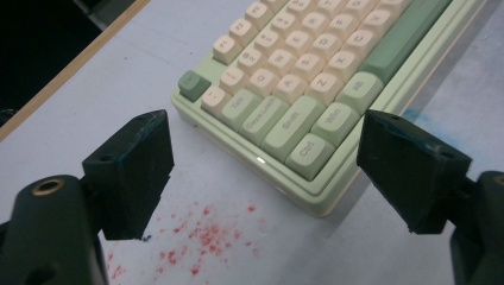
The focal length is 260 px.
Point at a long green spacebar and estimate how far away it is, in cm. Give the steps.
Location: (401, 39)
Endpoints: (393, 26), (417, 44)
Apparent size = sqrt((417 - 393)^2 + (44 - 26)^2) = 30 px
Actual size: about 1.7 cm
Distance = focal length * actual size / apparent size = 260 * 1.7 / 30 = 14.7 cm
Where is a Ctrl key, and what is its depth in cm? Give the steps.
Location: (314, 151)
Endpoints: (297, 172), (322, 139)
Apparent size = sqrt((322 - 297)^2 + (172 - 139)^2) = 41 px
Actual size: about 2.2 cm
Distance = focal length * actual size / apparent size = 260 * 2.2 / 41 = 14.0 cm
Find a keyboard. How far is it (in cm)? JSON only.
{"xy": [314, 61], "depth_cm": 16.1}
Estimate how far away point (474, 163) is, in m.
0.13
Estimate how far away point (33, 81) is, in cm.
137.5
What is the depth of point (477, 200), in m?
0.07
